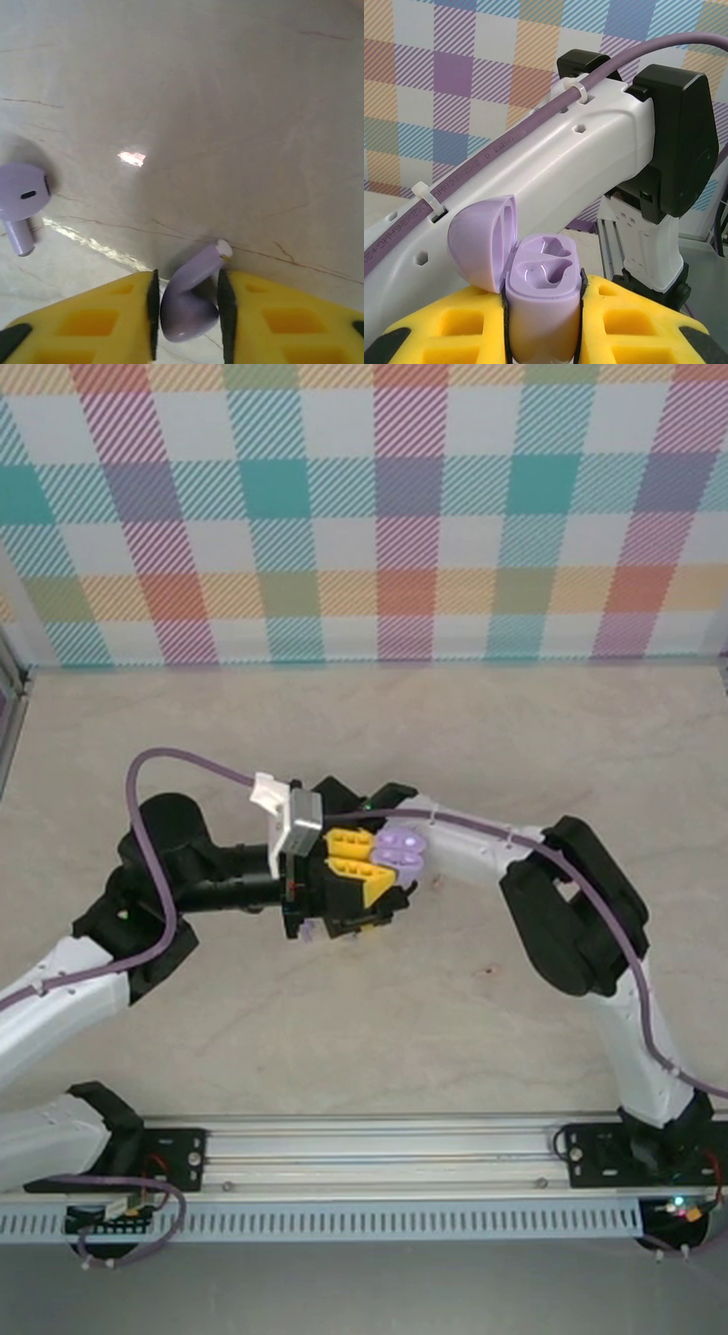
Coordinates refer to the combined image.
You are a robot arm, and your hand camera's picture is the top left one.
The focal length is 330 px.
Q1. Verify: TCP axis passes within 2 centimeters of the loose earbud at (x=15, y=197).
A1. No

